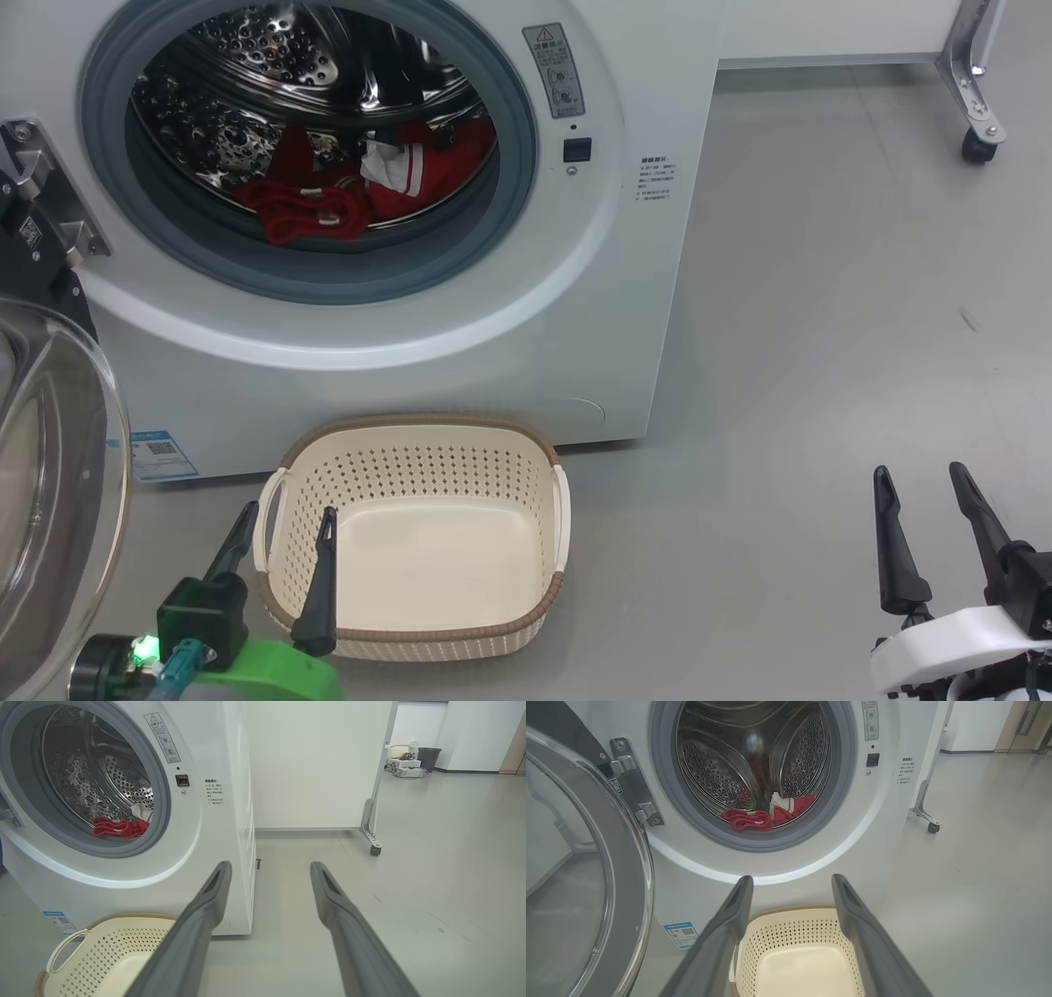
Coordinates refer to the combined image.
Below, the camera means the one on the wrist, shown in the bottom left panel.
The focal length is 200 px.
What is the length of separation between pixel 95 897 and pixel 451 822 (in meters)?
1.68

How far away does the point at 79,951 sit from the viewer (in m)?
0.41

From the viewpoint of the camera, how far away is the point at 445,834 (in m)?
1.05

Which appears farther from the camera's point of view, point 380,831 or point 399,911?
point 380,831

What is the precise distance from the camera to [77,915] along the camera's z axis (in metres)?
0.49

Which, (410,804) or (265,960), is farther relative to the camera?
(410,804)

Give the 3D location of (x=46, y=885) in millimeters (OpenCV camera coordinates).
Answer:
(-490, 87, 441)

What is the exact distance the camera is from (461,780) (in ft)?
6.48

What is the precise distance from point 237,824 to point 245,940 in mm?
352

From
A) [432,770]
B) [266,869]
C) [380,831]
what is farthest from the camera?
[432,770]

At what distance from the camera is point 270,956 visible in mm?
519

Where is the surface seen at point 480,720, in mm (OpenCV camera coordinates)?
(2319, -1339, 1980)

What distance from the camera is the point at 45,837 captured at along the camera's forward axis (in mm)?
401

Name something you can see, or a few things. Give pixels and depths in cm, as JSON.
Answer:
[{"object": "dark bin", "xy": [428, 758], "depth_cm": 228.1}, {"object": "white panel", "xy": [320, 763], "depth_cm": 83.9}]

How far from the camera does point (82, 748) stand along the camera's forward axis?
56.1 cm

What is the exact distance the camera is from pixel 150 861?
16.90 inches

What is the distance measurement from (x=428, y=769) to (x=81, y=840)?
10.441ft

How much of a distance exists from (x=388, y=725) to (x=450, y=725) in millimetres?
2403
